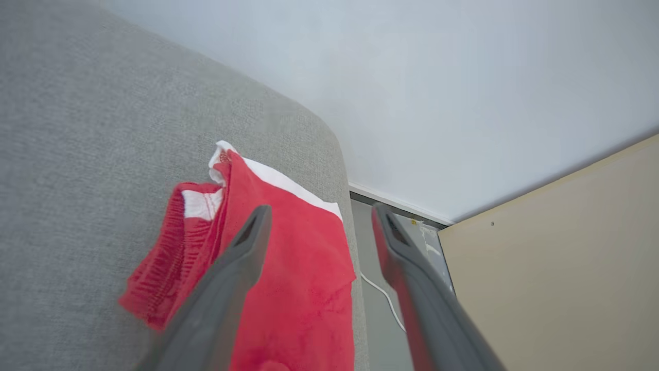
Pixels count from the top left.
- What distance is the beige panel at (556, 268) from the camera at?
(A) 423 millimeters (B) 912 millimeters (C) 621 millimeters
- C
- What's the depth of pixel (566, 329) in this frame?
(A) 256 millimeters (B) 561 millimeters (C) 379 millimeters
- B
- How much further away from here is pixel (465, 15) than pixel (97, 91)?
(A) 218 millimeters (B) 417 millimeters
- A
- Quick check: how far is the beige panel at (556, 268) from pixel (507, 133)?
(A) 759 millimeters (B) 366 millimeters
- B
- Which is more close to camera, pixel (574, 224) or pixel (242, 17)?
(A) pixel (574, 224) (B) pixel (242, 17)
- B
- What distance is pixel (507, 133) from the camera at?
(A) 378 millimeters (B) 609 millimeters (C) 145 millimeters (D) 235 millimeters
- B
